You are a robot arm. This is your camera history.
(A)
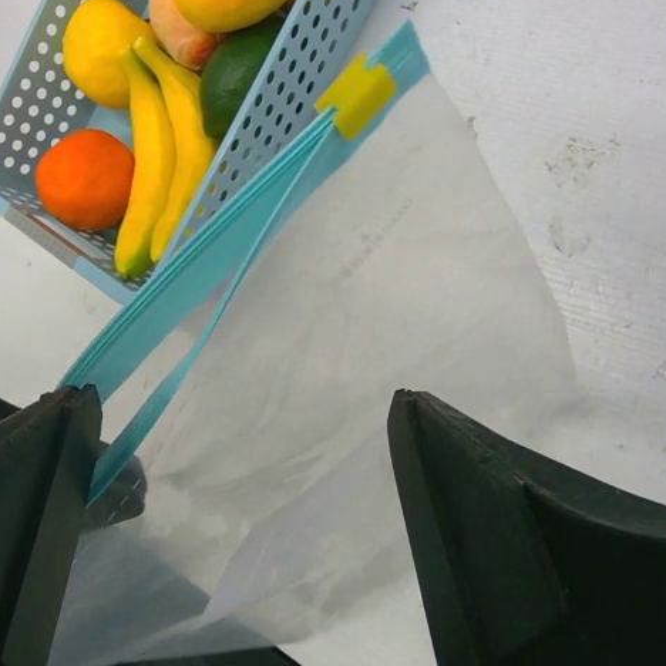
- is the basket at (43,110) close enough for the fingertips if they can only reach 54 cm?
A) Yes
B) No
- A
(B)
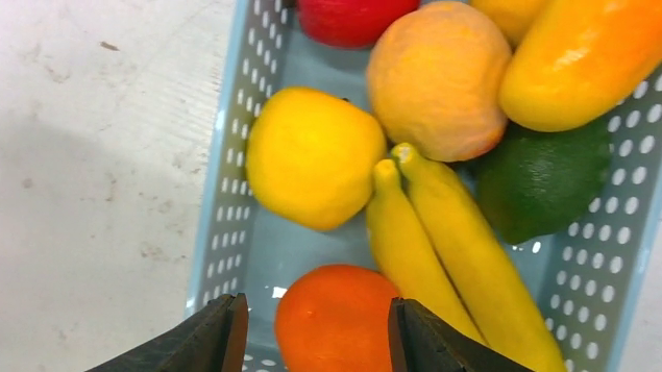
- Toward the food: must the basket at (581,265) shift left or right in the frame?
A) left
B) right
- A
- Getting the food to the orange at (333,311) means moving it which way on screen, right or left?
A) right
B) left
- B
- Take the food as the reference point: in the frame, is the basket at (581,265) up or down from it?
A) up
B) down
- B
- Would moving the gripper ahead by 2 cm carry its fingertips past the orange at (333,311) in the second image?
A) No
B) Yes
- A
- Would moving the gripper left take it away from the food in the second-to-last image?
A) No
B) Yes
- A
